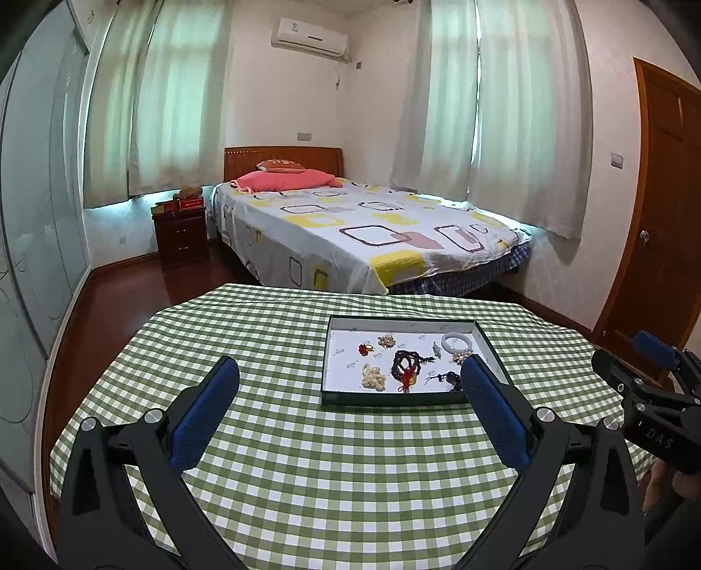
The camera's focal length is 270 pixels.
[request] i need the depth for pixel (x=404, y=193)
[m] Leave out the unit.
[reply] 2.237
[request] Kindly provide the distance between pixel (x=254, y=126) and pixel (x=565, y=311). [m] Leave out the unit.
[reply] 3.057
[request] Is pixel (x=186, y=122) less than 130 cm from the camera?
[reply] Nope.
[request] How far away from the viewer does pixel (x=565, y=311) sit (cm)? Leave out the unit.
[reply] 142.9
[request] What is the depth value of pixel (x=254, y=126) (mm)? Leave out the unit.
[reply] 2187
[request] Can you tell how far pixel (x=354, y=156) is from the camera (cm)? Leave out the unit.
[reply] 274.7
